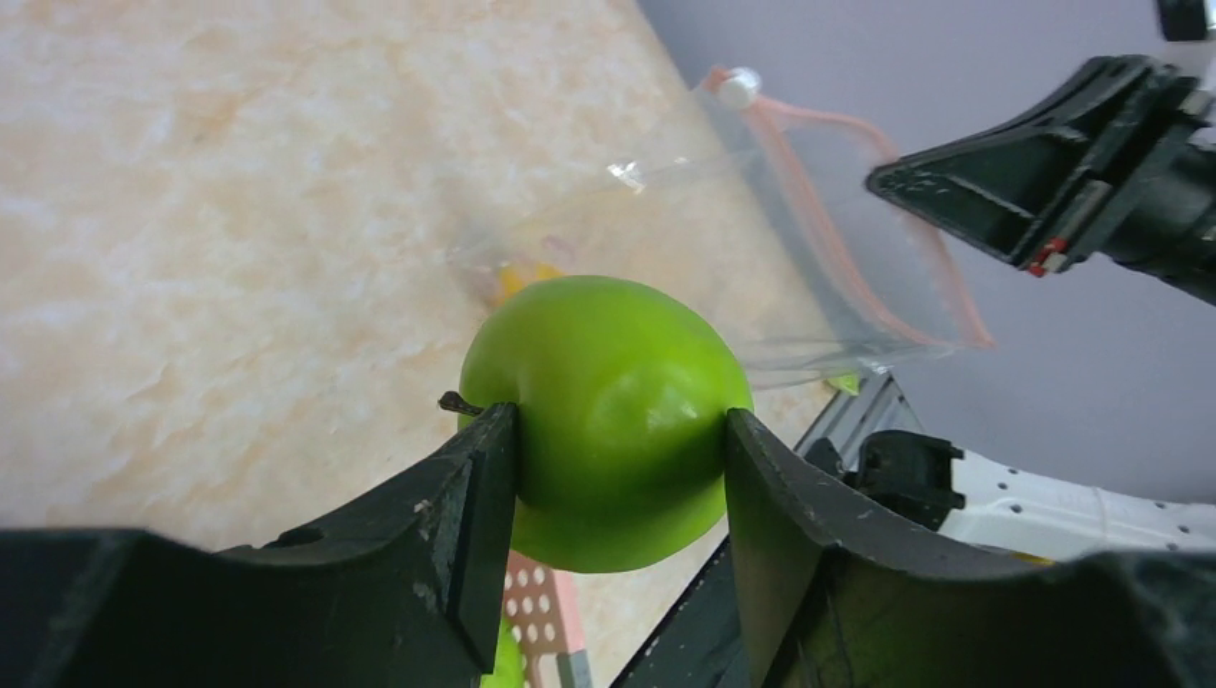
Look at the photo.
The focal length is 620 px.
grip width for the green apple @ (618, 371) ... 5 cm.
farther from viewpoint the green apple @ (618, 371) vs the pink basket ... The pink basket.
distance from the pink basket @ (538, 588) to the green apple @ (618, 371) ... 24 cm.
